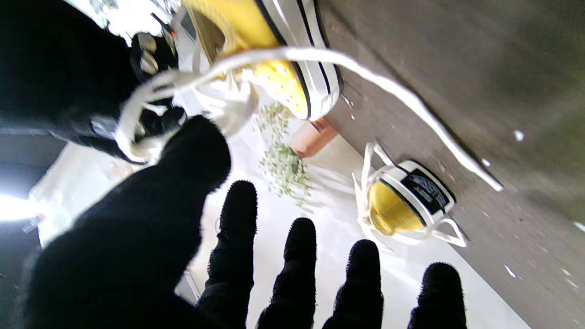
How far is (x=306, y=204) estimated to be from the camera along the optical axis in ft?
1.90

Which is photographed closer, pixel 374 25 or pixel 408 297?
pixel 374 25

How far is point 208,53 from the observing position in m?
0.14

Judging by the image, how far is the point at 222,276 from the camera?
0.344 feet

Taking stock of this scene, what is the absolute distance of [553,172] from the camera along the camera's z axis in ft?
0.28

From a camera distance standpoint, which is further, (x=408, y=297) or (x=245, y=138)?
(x=245, y=138)

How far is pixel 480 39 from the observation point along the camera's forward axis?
0.07 meters

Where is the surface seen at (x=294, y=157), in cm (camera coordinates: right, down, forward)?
(2.6, -4.9, 61.1)

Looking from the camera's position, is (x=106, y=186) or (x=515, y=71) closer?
(x=515, y=71)

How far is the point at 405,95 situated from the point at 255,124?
56.3 cm

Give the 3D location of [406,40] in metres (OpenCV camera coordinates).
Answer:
(0.051, -0.056, 0.102)

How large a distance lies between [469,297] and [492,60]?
49.2 centimetres

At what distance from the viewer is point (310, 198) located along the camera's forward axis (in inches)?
22.74

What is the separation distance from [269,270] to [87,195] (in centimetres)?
69.2

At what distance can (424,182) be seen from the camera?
0.669 feet

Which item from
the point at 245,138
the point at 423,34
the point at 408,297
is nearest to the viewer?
the point at 423,34

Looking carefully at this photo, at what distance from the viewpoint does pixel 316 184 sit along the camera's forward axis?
57.8 cm

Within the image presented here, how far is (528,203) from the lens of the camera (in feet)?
0.38

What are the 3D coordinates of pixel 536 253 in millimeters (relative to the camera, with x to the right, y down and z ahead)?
(156, 46, 151)

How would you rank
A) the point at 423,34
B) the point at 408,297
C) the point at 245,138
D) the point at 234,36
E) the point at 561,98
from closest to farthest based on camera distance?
1. the point at 561,98
2. the point at 423,34
3. the point at 234,36
4. the point at 408,297
5. the point at 245,138

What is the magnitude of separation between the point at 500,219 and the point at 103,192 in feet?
3.19

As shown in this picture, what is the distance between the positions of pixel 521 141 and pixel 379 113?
132 mm

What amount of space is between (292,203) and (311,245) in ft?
1.53
